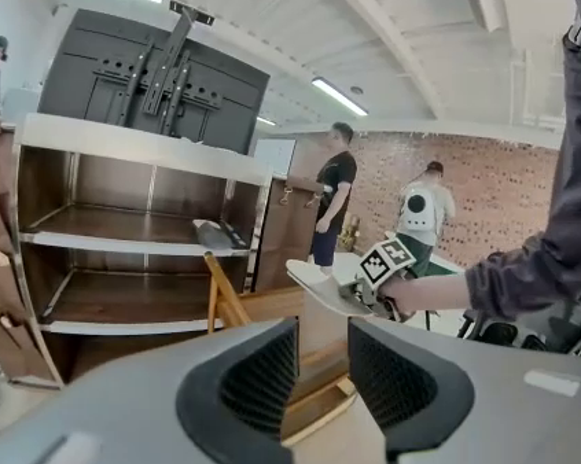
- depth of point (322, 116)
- Roughly 4.62 m.
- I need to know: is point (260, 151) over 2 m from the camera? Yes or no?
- Yes.
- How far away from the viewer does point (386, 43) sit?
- Roughly 1.50 m.
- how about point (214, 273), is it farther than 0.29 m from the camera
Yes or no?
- Yes.
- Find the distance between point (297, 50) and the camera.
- Roughly 2.39 m.
